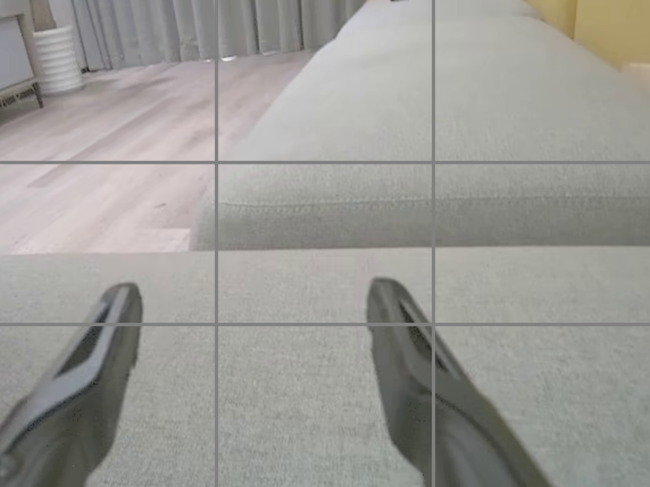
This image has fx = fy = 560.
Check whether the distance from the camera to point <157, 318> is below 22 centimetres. Nope.
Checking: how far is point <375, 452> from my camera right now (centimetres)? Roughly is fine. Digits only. 22
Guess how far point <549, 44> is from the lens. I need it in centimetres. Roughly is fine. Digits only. 104
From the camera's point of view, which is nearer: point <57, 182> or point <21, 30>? point <57, 182>
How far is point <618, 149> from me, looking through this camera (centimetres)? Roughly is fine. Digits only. 58
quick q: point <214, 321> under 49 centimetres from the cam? Yep.
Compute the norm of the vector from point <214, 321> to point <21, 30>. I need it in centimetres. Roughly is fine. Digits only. 304
